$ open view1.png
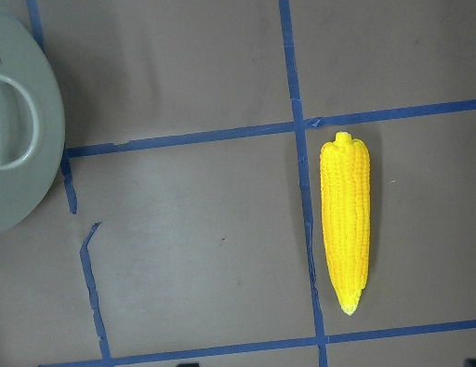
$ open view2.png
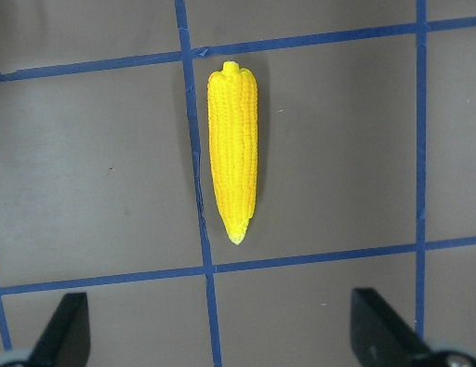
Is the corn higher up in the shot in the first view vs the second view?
No.

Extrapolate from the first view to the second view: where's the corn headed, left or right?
Left.

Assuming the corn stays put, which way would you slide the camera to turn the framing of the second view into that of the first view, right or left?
Left.

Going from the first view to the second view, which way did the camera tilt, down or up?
Down.

